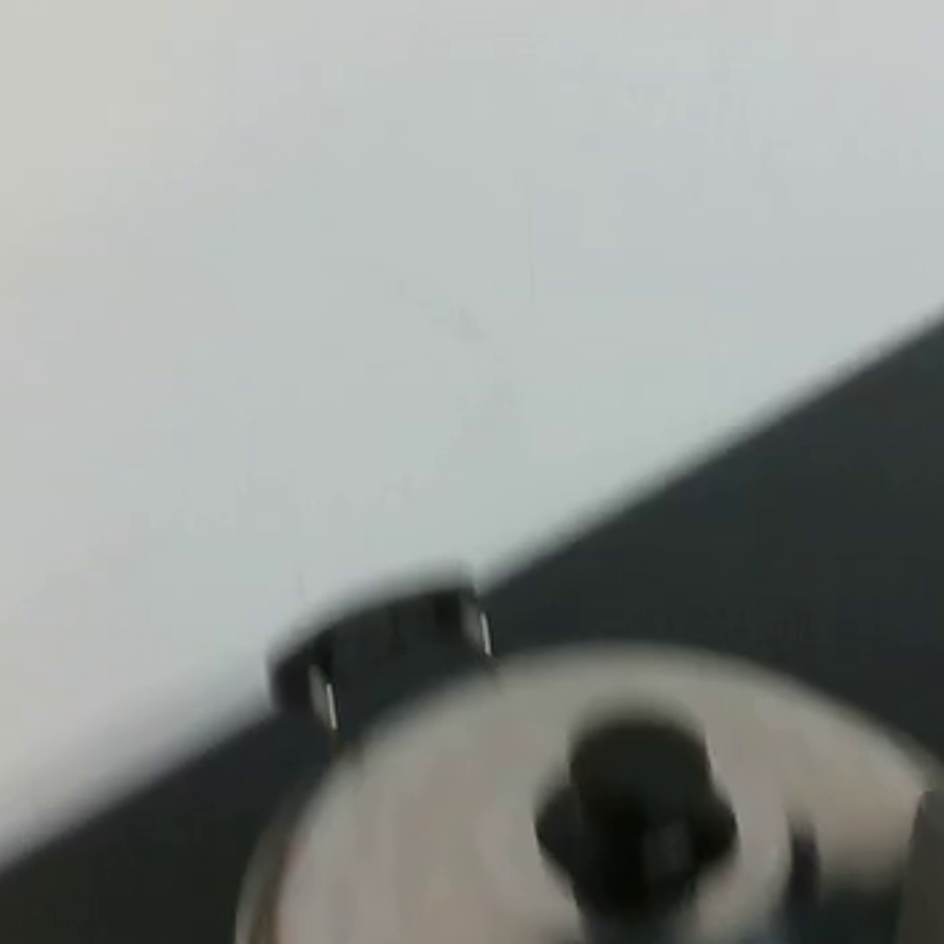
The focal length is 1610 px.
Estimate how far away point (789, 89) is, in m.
0.726
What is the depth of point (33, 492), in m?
0.599
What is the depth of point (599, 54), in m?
0.652
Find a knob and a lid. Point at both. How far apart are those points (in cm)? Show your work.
Knob: at (636, 824), depth ~ 39.9 cm
Lid: at (596, 883), depth ~ 40.6 cm
Offset across the image ~ 1.9 cm
Depth offset = 40.6 - 39.9 = 0.7 cm
Straight-line distance = sqrt(offset across the image**2 + depth offset**2) = sqrt(1.9**2 + 0.7**2) = 2.0 cm
